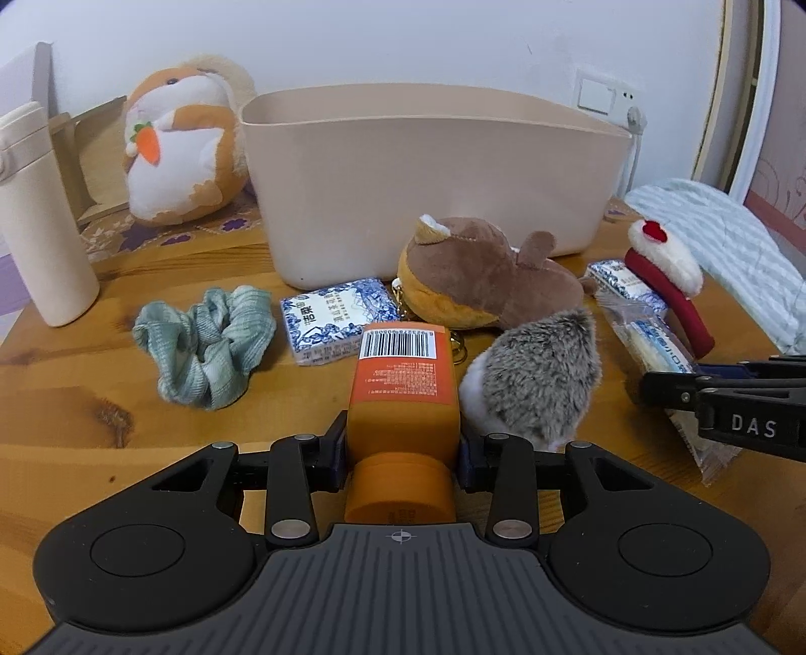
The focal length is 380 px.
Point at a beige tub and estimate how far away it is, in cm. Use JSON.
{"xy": [345, 165], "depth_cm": 18.3}
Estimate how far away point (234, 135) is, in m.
0.292
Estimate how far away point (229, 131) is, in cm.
28.9
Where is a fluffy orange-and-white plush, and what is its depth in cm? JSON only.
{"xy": [186, 160], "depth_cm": 27.3}
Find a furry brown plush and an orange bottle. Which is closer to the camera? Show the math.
Furry brown plush: at (463, 278), depth: about 17.9 cm
Orange bottle: at (404, 401), depth: about 11.6 cm
Compare the depths: 11.6 < 17.9
Closer: orange bottle
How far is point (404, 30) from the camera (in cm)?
37.9
